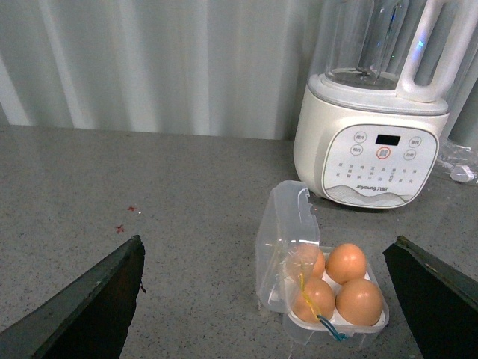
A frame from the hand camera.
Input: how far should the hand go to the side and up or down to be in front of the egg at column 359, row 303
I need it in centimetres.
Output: To aim the arm at the egg at column 359, row 303, jog it 10.4 cm to the right and 16.3 cm down.
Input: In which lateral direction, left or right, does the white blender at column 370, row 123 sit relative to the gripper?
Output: To grasp the white blender, the jaws have to slide right.
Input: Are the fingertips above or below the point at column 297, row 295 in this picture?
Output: In the picture, the fingertips are above the point at column 297, row 295.
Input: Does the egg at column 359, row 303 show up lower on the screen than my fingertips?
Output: Yes.
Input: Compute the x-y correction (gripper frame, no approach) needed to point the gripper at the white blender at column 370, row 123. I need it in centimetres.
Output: The alignment correction needed for the white blender at column 370, row 123 in gripper coordinates is 16.8 cm to the right and 5.8 cm down.
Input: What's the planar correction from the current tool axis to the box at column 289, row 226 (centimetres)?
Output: In the end effector's frame, pointing the fingers straight at the box at column 289, row 226 calls for a shift of 3.2 cm to the right and 8.0 cm down.
